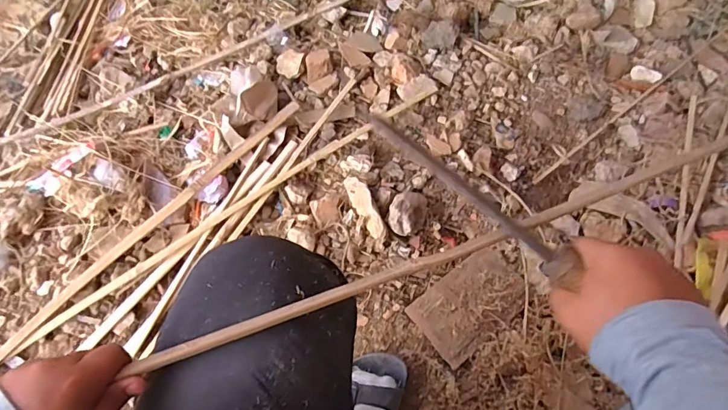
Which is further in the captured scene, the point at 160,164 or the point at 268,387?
the point at 160,164

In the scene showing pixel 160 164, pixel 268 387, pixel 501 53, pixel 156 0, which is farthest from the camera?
pixel 156 0

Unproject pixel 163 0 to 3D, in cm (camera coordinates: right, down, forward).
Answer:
(-52.3, -53.1, 115.1)

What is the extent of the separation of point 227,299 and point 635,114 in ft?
2.981

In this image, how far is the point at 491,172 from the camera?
891 millimetres

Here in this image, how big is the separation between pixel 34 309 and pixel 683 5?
1.528 m

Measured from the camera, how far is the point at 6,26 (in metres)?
1.194

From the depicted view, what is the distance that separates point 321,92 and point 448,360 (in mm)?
602

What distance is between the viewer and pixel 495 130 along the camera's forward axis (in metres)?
0.950

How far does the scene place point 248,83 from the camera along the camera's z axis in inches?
36.53

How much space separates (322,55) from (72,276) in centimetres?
66.1

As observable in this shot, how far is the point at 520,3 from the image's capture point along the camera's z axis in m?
1.076

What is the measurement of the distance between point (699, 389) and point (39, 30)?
146.0 centimetres

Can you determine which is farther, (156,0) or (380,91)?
(156,0)

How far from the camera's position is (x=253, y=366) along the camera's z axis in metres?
0.368

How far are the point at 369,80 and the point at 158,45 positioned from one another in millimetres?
541

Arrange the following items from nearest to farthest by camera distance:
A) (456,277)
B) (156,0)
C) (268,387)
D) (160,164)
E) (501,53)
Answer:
(268,387)
(456,277)
(160,164)
(501,53)
(156,0)

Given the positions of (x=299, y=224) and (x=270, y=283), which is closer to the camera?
(x=270, y=283)

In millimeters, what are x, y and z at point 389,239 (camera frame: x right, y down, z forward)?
(46, 63, 820)

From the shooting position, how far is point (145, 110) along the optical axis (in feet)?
3.216

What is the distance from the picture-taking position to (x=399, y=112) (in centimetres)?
94.8

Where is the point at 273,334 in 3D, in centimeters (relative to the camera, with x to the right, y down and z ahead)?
(-7.8, 11.2, 38.2)

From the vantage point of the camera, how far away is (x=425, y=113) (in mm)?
960
